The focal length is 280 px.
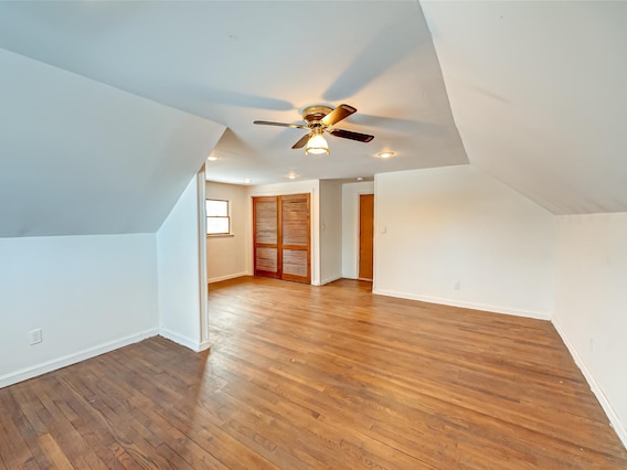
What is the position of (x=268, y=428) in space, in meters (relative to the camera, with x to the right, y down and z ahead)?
(-0.30, 1.28, 1.82)

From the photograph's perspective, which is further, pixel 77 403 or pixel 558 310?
pixel 558 310

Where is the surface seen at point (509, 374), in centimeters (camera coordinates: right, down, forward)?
(173, 124, 256)

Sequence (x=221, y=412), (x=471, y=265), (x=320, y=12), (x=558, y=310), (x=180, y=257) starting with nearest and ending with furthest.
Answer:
1. (x=320, y=12)
2. (x=221, y=412)
3. (x=180, y=257)
4. (x=558, y=310)
5. (x=471, y=265)

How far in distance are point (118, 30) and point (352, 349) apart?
3056 mm

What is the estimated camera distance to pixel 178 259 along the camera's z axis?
9.94ft

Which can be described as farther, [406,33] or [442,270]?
[442,270]

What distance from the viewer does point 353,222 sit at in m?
6.35

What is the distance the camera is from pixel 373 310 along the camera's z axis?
4204 mm

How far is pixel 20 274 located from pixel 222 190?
13.2ft

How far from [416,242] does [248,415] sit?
3.68 m

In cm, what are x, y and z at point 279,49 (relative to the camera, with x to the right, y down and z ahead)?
(-18, -94, 139)

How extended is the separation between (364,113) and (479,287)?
338 centimetres

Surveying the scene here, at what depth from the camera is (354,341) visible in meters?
3.15

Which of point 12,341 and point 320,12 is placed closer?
point 320,12

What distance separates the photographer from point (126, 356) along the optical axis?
2739 millimetres

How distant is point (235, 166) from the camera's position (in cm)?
409

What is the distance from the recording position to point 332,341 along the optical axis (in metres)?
3.13

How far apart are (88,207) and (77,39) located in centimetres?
164

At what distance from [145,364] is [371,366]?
7.11 feet

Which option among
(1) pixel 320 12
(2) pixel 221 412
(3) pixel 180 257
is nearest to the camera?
(1) pixel 320 12

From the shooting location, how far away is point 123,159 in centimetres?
220

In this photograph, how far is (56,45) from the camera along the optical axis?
4.28 ft
